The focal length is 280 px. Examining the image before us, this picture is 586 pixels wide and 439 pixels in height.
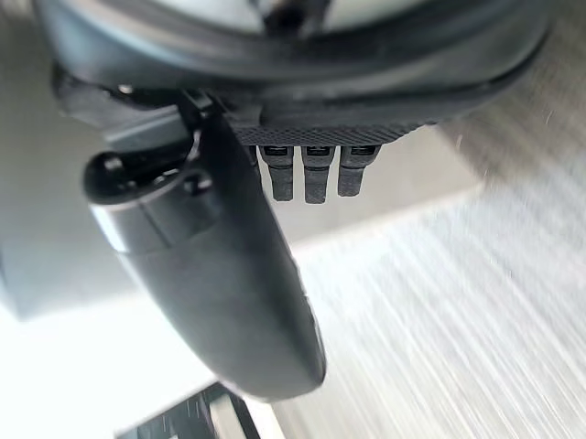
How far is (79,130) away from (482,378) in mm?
859

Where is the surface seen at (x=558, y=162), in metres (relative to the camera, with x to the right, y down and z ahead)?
(0.451, -0.108, 0.475)

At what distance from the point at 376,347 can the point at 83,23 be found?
3.221 feet

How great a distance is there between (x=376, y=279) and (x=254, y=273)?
2.680ft

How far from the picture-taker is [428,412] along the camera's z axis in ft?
2.58

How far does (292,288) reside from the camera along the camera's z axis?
0.230 ft

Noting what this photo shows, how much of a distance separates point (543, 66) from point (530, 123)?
0.310 feet

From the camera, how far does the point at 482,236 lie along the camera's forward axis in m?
0.59

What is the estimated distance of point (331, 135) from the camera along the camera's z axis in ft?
0.26

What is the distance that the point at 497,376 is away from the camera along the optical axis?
0.62 m

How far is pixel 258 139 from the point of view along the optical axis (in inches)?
3.32

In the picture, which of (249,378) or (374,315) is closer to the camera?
(249,378)

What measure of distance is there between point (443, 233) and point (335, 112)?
0.68m

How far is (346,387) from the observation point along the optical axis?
103.5 centimetres

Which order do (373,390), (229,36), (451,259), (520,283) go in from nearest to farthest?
1. (229,36)
2. (520,283)
3. (451,259)
4. (373,390)

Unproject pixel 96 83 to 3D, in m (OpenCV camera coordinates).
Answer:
(-0.034, -0.024, 0.047)

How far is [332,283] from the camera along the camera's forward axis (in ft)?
3.19

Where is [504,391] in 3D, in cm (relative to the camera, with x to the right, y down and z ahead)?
(46.7, 37.9, 61.9)

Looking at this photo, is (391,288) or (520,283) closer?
(520,283)

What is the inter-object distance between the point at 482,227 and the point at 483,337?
0.26 m

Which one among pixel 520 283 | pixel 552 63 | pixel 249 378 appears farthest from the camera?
pixel 520 283

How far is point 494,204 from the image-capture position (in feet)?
1.84

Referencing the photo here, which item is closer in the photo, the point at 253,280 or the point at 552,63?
the point at 253,280
